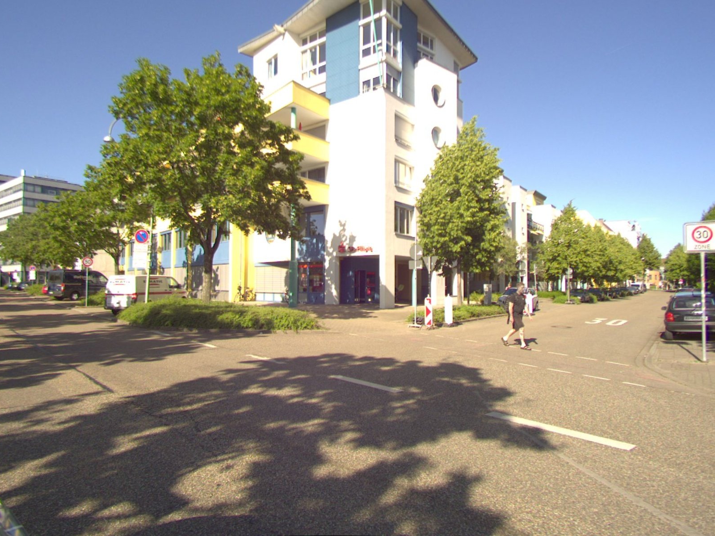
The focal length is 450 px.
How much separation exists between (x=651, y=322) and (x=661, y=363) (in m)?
14.4

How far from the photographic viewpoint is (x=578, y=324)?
19.6m

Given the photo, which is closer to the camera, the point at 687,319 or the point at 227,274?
the point at 687,319

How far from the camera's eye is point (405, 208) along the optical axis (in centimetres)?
2805

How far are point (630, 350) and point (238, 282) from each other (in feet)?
81.4

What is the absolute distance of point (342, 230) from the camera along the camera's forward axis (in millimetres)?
27675

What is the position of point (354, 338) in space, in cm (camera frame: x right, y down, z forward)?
(-10, 210, 1373)

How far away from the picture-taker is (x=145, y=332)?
1427cm

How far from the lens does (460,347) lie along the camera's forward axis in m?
12.1

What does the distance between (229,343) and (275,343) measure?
1.22 m

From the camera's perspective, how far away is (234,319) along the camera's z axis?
14751 millimetres

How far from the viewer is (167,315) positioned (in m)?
15.3

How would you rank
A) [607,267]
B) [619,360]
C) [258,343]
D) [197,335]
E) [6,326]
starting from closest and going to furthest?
[619,360]
[258,343]
[197,335]
[6,326]
[607,267]

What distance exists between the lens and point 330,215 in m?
28.4

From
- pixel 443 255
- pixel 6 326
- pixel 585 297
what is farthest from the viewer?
pixel 585 297

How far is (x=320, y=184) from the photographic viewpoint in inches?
1096

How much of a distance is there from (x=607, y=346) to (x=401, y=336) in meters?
5.82

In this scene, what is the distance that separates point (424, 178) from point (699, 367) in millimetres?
20629

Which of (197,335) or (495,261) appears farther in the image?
(495,261)

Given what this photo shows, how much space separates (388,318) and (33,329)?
14101 millimetres

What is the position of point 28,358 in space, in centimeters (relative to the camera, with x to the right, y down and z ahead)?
(-674, 181, 876)

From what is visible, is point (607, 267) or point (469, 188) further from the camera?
point (607, 267)

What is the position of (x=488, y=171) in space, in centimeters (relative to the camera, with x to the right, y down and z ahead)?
(614, -445, 2143)
